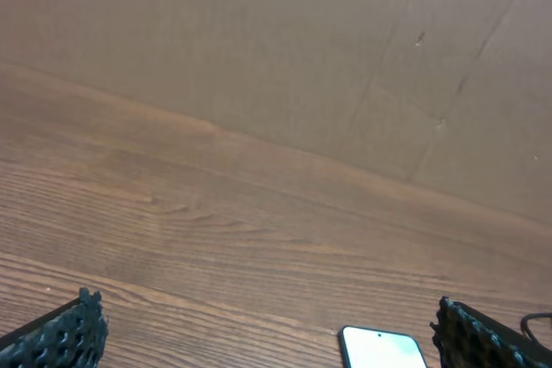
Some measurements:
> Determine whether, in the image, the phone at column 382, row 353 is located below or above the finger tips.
below
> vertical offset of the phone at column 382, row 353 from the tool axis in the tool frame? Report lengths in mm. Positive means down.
183
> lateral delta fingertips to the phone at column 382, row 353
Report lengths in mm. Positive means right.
93
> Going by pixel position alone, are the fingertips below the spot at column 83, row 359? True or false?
false
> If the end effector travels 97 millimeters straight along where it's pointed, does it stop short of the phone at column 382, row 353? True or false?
true
